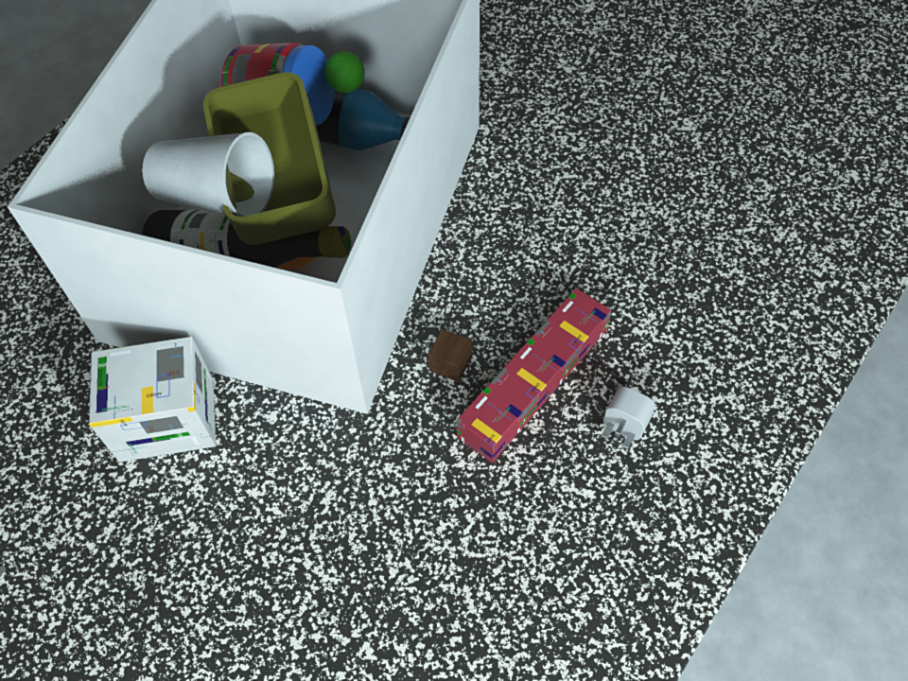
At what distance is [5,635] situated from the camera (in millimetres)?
819

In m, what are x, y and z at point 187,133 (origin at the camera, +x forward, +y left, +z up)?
(1.042, 0.298, 0.232)

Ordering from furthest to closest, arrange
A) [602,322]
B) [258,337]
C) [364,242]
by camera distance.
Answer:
[602,322] > [258,337] > [364,242]

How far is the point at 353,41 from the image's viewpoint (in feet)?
3.463

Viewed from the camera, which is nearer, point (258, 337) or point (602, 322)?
point (258, 337)

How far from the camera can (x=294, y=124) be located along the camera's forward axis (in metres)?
0.914

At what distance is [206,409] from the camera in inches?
35.11

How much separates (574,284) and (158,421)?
448 mm

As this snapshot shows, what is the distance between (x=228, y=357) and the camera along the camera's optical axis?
0.909 metres

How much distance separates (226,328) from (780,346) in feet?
1.820

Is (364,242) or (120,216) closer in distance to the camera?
(364,242)

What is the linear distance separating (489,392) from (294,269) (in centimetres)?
26.0

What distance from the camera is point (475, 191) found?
106.9cm

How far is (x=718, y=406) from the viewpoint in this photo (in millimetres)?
922

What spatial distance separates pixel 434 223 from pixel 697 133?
1.141 feet

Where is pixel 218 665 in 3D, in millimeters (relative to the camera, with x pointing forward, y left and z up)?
(802, 203, -280)

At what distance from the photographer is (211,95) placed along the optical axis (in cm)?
87.1
